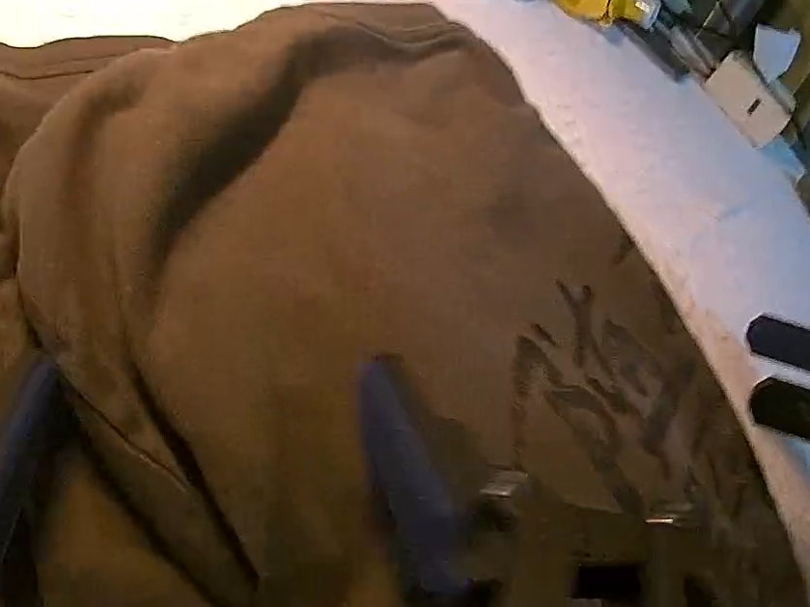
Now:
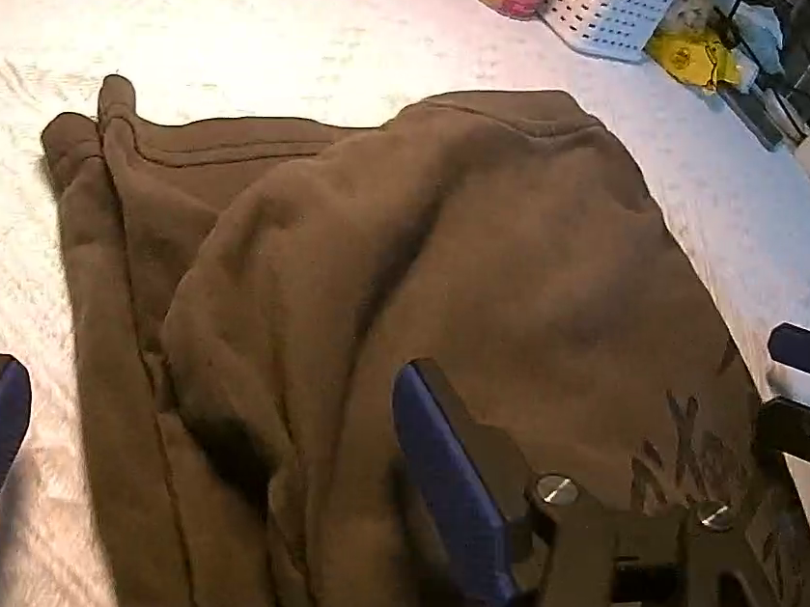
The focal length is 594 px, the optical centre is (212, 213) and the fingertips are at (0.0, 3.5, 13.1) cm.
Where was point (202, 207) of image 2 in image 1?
[45, 100]
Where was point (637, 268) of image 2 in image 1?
[515, 163]
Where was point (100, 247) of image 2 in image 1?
out of view
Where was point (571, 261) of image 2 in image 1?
[439, 152]
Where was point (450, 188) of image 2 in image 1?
[301, 80]
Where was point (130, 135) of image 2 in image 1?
out of view
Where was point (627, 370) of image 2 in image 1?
[508, 257]
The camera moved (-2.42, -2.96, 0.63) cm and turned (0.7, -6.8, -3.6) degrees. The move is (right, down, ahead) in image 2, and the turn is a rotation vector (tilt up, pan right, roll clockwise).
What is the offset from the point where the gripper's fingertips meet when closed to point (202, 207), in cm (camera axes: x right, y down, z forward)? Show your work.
Match in image 1: (45, 100)
Lens distortion: small
Corrected for the turn = (45, 100) rotated by (-0.7, 6.8, 3.6) degrees = (126, 102)
Disparity in y = 102 - 207 = -105 px
Pixels from centre = 102 - 213 = -111 px
Depth = (focal length * move down - pixels from centre * move ahead) / disparity = (594 * (-2.96) - (-111) * 0.63) / (-105) = (-1758.24 - (-69.93)) / (-105) = -1688.31 / (-105) = 16.1 cm
Right of the camera = (x - centre x) * depth / focal length = (202 - 212) * 16.1 / 594 = -0.3 cm
Down from the camera = (y - centre y) * depth / focal length = (207 - 213) * 16.1 / 594 = -0.2 cm
Offset = (right, down, depth) - fingertips = (-0.3, -0.2, 16.1) - (0.0, 3.5, 13.1) = (-0.3, -3.7, 3.0) cm
Between the fingers? no
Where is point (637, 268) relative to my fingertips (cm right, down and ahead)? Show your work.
Match in image 1: (515, 163)
Lens distortion: too large to triangulate
Depth by eye ~ 17.7 cm
Right of the camera ~ 15.6 cm
Down from the camera ~ 2.0 cm
Offset = (right, down, depth) - fingertips = (15.6, 2.0, 17.7) - (0.0, 3.5, 13.1) = (15.6, -1.5, 4.6) cm
Between the fingers? no
